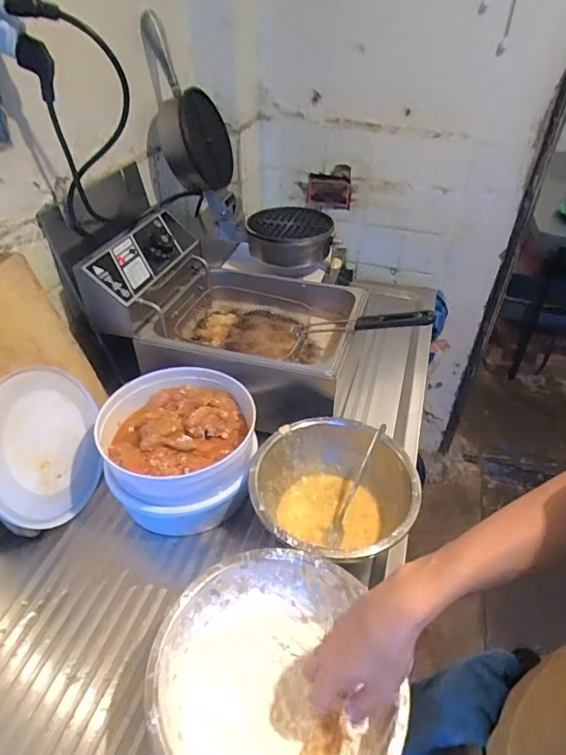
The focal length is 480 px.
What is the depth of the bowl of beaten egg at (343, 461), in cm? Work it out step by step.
Opposite edges: (247, 487), (421, 487)
True span ≈ 23.1 cm
Span in pixels = 421 − 247 = 174 px
Depth = focal length × true span ÷ span in pixels = 480 × 23.1 ÷ 174 = 63.7 cm
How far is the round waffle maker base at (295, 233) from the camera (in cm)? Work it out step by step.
Opposite edges: (247, 236), (333, 236)
True span ≈ 18.1 cm
Span in pixels = 333 − 247 = 86 px
Depth = focal length × true span ÷ span in pixels = 480 × 18.1 ÷ 86 = 101.0 cm
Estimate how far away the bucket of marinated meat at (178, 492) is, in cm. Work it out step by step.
Opposite edges: (175, 367), (175, 536)
True span ≈ 24.0 cm
Span in pixels = 536 − 367 = 169 px
Depth = focal length × true span ÷ span in pixels = 480 × 24.0 ÷ 169 = 68.2 cm
